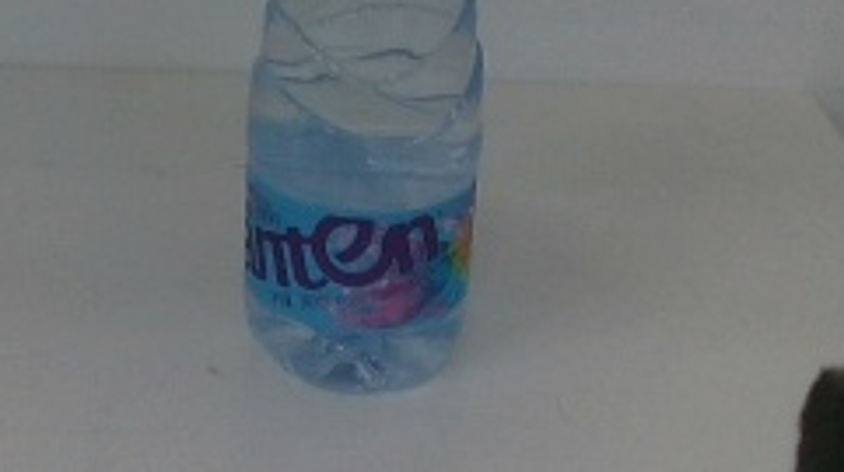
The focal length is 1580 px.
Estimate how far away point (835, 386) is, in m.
0.11
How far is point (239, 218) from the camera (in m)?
0.56
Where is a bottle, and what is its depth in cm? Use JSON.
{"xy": [365, 68], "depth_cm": 42.7}
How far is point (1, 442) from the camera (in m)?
0.43
